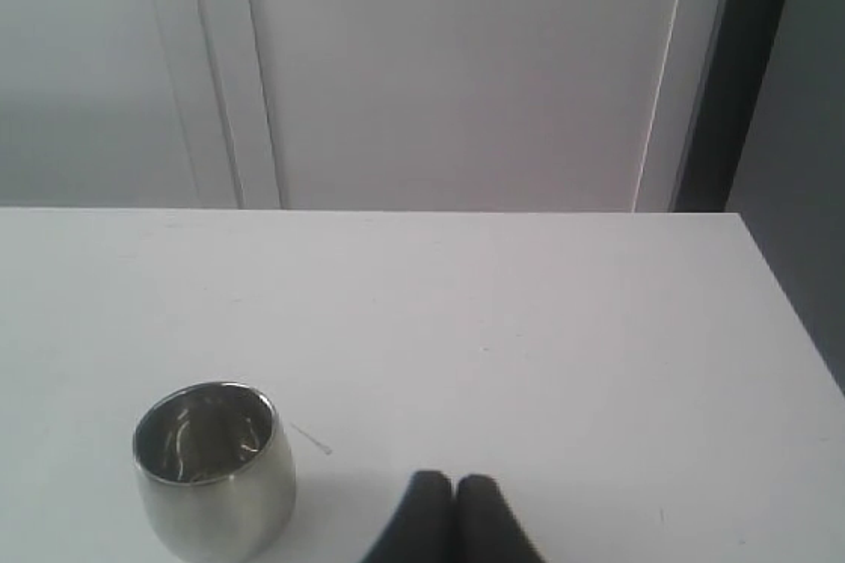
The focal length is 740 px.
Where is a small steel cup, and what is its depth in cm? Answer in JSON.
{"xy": [212, 453], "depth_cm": 40.6}
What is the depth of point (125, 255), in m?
0.635
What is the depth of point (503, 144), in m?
1.058
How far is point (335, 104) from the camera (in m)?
1.036
